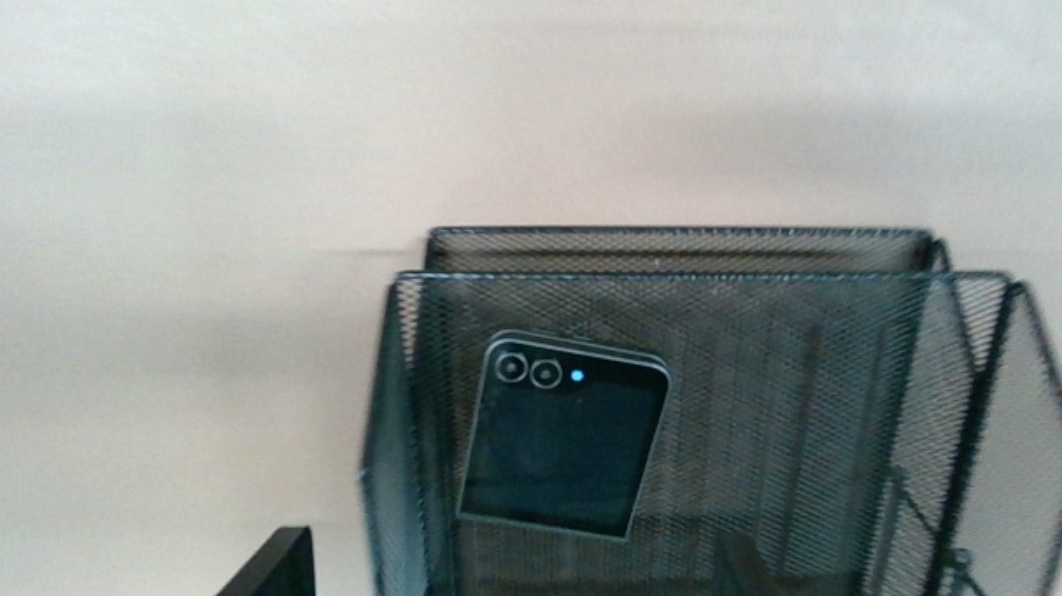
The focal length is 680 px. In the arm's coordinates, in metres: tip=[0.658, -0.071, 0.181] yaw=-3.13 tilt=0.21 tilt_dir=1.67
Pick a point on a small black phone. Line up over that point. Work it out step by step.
Small black phone: at (561, 435)
Spot straight below the gripper: (528, 376)
Gap right in the image: about 0.012 m
Gap up in the image: about -0.026 m
Image right, in the arm's axes = (cos(yaw), sin(yaw)) = (cos(-3.13), sin(-3.13)) = (-1.000, -0.012)
Image up, in the arm's axes = (-sin(yaw), cos(yaw)) = (0.012, -1.000)
Move = gap right * image right + gap up * image up = 0.012 * (-1.000, -0.012) + (-0.026) * (0.012, -1.000) = (-0.012, 0.026) m
Target = tip + move = (0.658, -0.071) + (-0.012, 0.026) = (0.646, -0.045) m
Length of the move = sqrt((-0.012)^2 + 0.026^2) = 0.029 m
Lined up to begin with (within 0.02 m)? 0.029 >= 0.02, so no
